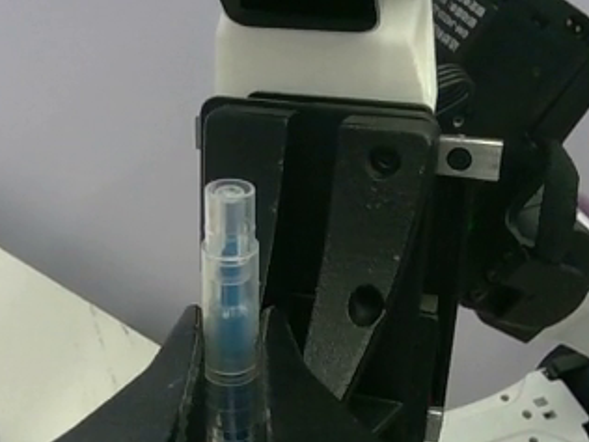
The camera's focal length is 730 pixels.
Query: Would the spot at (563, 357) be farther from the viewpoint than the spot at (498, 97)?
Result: Yep.
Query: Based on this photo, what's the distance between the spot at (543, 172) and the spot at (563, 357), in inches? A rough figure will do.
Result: Roughly 10 inches.
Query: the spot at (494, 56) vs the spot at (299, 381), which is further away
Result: The spot at (494, 56).
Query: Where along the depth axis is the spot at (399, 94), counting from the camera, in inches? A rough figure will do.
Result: Roughly 7 inches.
